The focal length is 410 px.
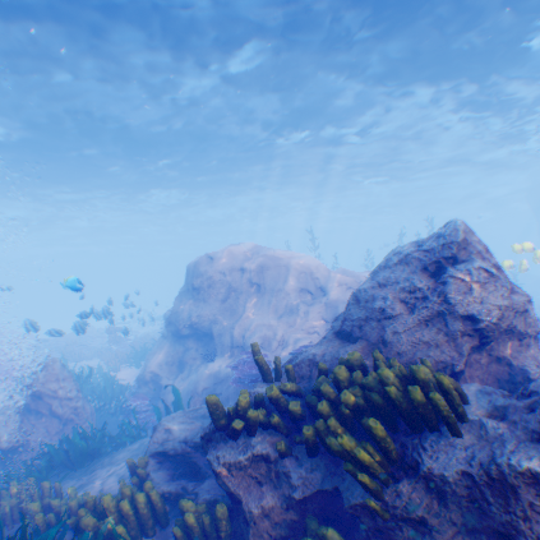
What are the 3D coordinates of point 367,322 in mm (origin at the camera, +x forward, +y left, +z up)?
(5758, -1351, -769)

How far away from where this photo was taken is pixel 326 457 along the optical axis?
459 centimetres

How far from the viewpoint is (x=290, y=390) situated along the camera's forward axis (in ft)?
16.5

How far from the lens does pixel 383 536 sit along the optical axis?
3.77 meters

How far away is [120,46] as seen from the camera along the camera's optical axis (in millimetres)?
15244

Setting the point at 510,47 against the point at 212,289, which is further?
the point at 510,47

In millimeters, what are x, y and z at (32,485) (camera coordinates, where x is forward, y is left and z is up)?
(6808, 4321, -3930)

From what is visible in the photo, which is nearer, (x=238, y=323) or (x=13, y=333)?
(x=238, y=323)

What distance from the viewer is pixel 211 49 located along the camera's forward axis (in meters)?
15.9

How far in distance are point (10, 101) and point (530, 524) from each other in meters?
22.4

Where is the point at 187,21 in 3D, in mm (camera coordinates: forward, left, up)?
(14240, 2746, 7953)

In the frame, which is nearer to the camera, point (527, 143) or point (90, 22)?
point (90, 22)

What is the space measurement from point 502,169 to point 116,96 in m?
32.8

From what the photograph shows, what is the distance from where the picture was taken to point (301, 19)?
48.4ft

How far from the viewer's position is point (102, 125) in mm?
21716

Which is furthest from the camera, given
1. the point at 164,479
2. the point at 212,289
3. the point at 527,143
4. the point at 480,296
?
the point at 527,143

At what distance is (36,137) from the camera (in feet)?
73.6

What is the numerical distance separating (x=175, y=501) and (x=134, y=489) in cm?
86

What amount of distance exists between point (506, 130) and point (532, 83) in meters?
6.92

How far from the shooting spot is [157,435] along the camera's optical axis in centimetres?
694

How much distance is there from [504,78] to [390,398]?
70.1 ft

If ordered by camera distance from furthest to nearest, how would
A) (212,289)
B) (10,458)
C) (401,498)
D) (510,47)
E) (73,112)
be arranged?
(73,112) → (510,47) → (212,289) → (10,458) → (401,498)

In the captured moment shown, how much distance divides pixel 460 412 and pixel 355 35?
15511 mm
